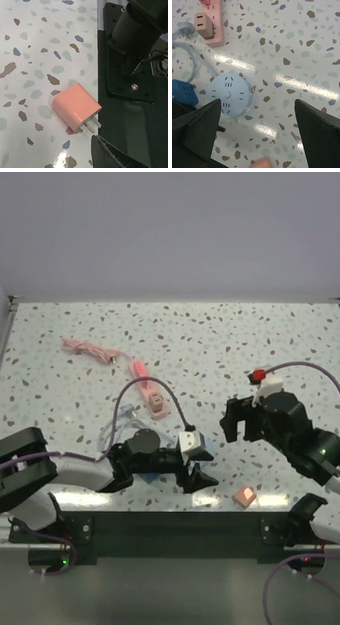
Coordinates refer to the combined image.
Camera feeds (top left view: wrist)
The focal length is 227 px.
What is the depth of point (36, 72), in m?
0.302
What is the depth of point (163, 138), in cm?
28.4
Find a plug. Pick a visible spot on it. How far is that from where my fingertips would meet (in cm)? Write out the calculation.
Where the fingertips would meet: at (44, 140), depth ≈ 14.8 cm
Plug: at (76, 106), depth ≈ 25.8 cm
Forward = object depth − fingertip depth = 25.8 − 14.8 = 11.0 cm
Right of the fingertips ≈ 3.1 cm
Down from the fingertips ≈ -2.0 cm
Total distance = √(forward² + right² + down²) = √(11.0² + 3.1² + (-2.0)²) = 11.6 cm
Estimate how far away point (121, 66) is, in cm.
32.0
